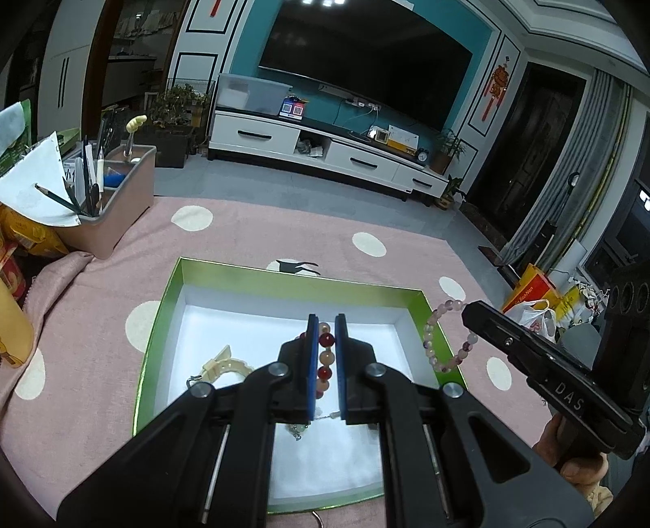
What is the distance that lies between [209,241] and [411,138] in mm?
2170

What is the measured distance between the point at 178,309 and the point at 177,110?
1744 mm

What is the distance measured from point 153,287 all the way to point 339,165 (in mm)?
1723

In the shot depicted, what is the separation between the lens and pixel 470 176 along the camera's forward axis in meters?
2.39

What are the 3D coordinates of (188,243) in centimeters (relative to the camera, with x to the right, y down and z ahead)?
(-19.6, -2.0, 32.0)

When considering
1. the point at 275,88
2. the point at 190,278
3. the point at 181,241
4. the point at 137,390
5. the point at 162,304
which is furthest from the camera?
the point at 275,88

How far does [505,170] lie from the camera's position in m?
2.29

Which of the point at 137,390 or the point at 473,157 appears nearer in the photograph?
the point at 137,390

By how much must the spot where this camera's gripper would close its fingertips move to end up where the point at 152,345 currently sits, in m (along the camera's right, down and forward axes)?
(-0.124, 0.028, 0.010)

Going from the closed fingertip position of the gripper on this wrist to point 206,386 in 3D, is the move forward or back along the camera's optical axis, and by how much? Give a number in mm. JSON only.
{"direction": "back", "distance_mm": 63}

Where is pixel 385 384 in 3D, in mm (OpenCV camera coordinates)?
(19, 40, 69)

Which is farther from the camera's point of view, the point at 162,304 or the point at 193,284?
the point at 193,284

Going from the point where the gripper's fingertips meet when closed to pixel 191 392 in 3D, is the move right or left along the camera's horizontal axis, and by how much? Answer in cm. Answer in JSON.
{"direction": "left", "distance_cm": 4.3}

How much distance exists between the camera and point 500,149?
215.5 cm

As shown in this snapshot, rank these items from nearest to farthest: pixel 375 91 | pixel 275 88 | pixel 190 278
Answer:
pixel 190 278 → pixel 275 88 → pixel 375 91

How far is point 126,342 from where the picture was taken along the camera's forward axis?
184mm

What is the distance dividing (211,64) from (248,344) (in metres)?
1.97

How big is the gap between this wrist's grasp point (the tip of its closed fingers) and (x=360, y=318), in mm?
183

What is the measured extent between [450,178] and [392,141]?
2.636 ft

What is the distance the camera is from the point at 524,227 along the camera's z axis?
1.77 metres

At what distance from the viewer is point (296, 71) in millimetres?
1443

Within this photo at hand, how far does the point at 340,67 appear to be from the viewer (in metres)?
1.47

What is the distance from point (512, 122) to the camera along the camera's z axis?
192.9cm

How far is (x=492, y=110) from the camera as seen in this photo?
1.84 metres

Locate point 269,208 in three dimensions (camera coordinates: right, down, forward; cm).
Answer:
(-10.1, -9.0, 44.7)

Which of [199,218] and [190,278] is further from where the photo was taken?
[199,218]

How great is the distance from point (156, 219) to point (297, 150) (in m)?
1.53
